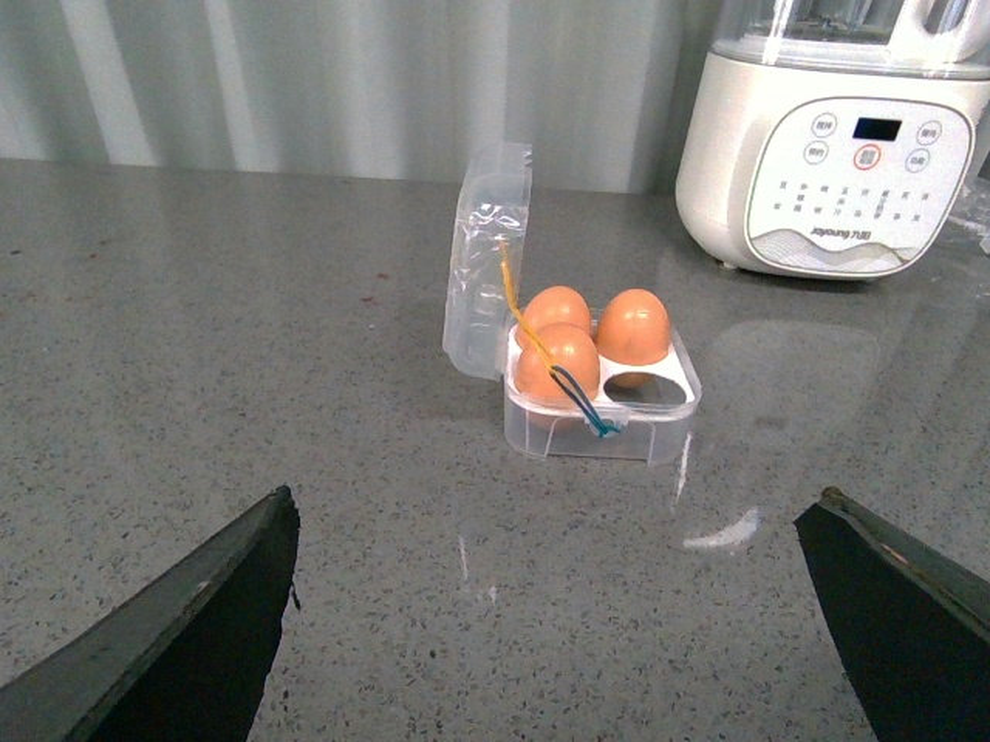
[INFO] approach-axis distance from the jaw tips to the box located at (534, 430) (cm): 17.8
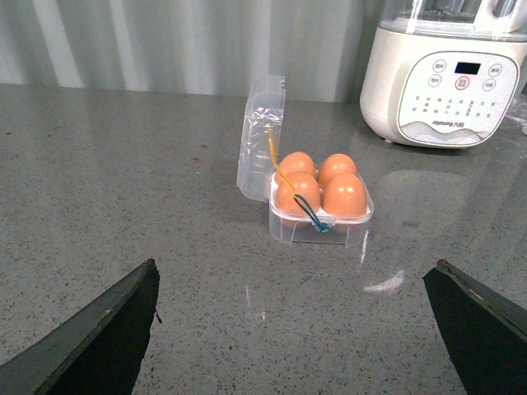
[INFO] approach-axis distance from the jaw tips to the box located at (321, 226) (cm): 16.8
